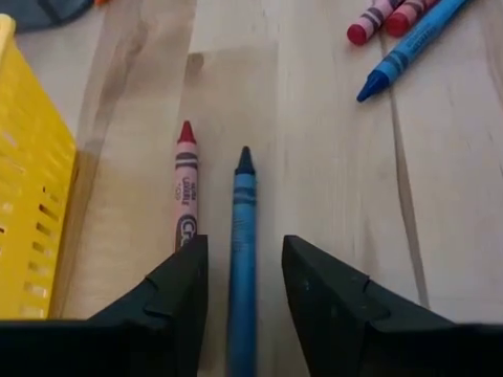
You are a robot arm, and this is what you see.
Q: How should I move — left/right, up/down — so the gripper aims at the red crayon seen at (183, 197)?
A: 2.2cm to the left and 1.1cm up in the gripper's own frame.
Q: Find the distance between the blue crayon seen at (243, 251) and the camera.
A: The depth is 10.9cm.
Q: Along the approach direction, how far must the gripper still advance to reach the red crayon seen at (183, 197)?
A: 2.0cm in the pointing direction.
